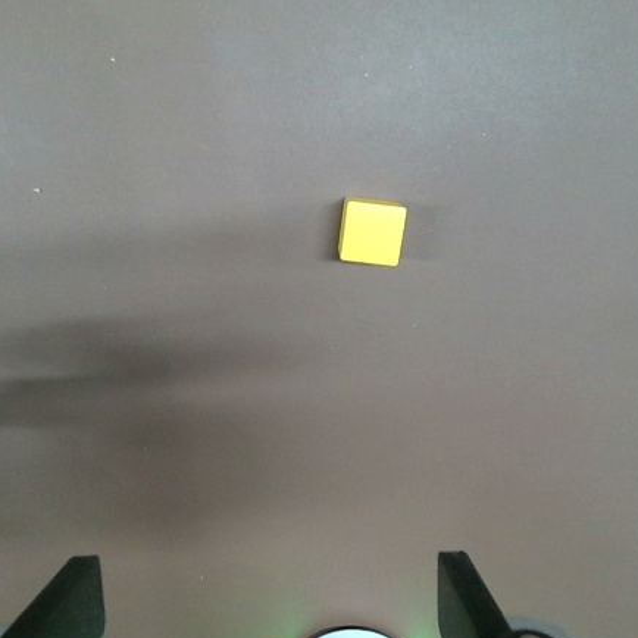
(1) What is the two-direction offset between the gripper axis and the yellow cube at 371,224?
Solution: 6.6 centimetres to the right / 13.1 centimetres up
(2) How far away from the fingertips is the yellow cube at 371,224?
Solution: 35.6 centimetres
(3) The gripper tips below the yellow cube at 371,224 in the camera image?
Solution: yes
